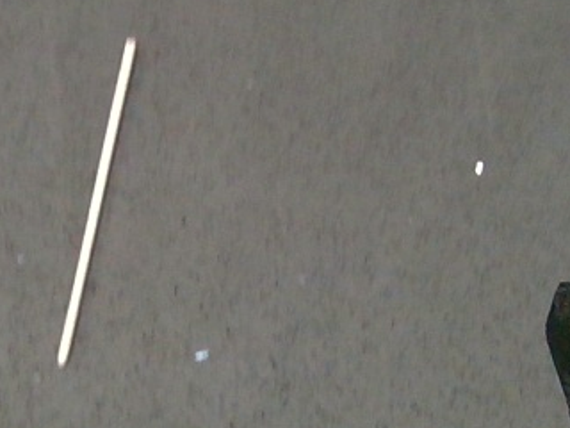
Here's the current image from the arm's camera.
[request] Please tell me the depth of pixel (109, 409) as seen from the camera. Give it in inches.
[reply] Estimated at 13 in.
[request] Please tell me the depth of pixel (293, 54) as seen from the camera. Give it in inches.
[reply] Estimated at 19 in.
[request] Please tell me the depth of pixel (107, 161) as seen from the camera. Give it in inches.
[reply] Estimated at 16 in.
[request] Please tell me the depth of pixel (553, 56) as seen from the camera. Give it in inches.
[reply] Estimated at 21 in.
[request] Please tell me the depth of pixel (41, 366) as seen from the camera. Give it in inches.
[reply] Estimated at 13 in.
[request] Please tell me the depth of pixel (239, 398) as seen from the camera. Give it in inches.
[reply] Estimated at 13 in.
